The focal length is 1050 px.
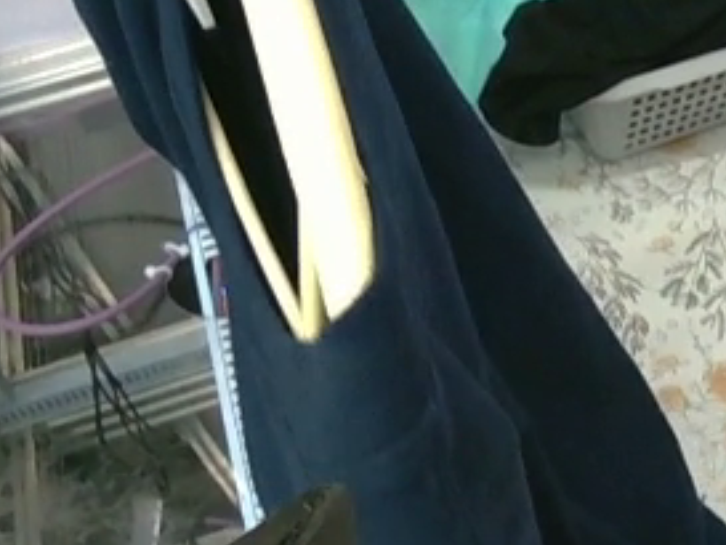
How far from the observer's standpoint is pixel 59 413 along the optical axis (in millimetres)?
723

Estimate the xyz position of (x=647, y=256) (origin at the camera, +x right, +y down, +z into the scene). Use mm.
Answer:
(196, -12, 705)

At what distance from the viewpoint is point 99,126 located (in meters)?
0.913

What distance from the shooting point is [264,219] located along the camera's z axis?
195 millimetres

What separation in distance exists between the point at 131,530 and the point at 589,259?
34.4cm

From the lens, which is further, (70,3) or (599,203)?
(70,3)

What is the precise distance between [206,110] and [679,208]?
58.5 cm

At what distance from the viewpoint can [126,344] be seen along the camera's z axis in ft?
2.461

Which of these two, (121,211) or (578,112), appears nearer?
(578,112)

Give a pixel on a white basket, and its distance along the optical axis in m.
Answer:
(703, 97), 0.714 m

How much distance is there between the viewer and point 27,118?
0.942 m

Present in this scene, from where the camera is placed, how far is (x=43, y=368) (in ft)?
2.467

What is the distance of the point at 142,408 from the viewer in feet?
2.334

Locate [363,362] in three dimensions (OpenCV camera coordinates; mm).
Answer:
(0, 16, 180)

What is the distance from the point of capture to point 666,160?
75.6 centimetres

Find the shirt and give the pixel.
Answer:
[490,482]

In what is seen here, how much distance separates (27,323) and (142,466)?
16.3cm

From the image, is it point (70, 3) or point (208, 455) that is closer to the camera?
point (208, 455)

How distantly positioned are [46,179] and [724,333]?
0.543 meters
